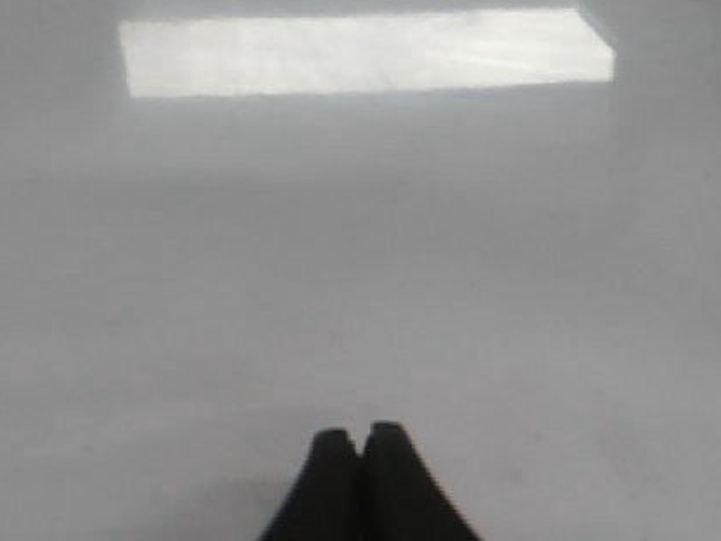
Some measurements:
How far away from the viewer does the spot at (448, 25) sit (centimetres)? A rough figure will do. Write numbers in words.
Sixteen centimetres.
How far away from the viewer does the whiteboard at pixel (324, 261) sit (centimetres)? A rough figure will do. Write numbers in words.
Fifteen centimetres.
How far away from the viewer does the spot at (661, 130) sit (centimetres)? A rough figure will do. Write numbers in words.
Sixteen centimetres.
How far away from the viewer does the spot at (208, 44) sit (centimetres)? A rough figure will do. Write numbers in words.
Sixteen centimetres.
